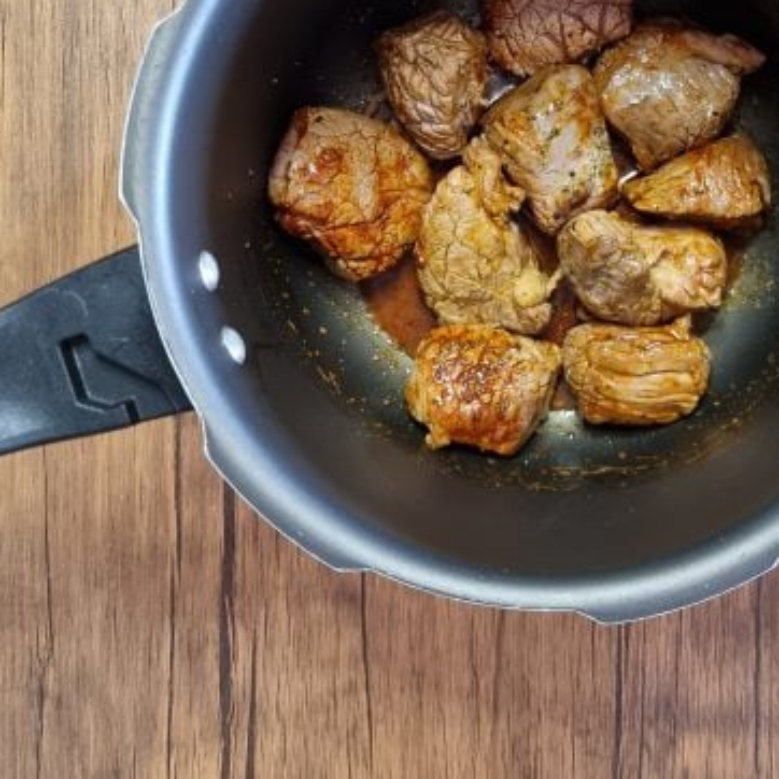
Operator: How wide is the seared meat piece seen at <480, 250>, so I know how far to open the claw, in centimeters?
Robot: 3.4 centimeters
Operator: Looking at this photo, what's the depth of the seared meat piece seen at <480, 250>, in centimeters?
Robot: 59.4 centimeters
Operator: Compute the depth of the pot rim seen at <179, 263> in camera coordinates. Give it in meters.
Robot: 0.507 meters
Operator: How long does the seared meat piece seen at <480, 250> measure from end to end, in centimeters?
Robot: 5.5 centimeters
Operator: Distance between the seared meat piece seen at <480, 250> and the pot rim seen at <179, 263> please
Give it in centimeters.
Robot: 11.4 centimeters
